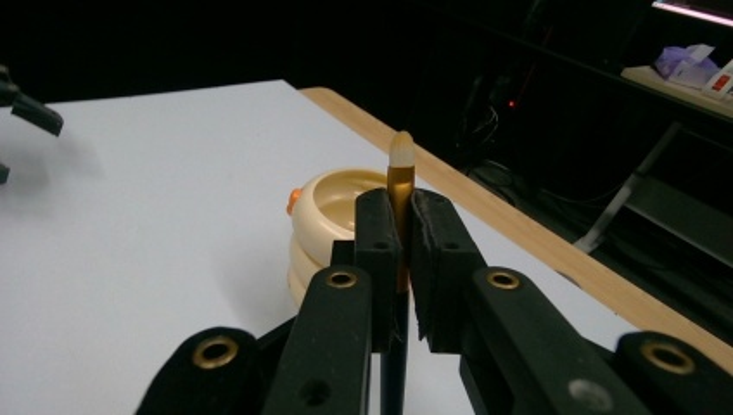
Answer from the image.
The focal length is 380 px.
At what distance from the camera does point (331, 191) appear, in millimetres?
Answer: 302 millimetres.
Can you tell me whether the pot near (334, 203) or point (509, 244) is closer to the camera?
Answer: The pot near (334, 203) is in front.
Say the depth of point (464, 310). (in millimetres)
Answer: 77 millimetres.
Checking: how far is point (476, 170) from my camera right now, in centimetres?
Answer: It's 201.1 centimetres away.
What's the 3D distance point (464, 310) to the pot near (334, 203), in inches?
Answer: ~9.5 inches
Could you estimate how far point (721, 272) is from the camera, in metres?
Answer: Its depth is about 1.632 metres.
